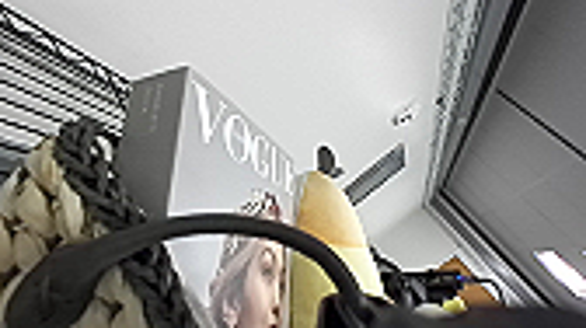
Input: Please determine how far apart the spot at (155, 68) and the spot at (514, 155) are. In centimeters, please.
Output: 232.2 centimeters
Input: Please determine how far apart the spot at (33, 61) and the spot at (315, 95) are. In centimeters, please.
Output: 68.5 centimeters
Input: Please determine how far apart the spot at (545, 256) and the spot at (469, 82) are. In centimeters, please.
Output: 223.8 centimeters
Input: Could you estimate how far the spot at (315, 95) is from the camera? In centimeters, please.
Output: 95.8 centimeters
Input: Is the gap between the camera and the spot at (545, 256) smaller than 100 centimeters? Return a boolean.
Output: false
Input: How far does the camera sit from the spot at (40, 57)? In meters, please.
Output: 0.465 meters
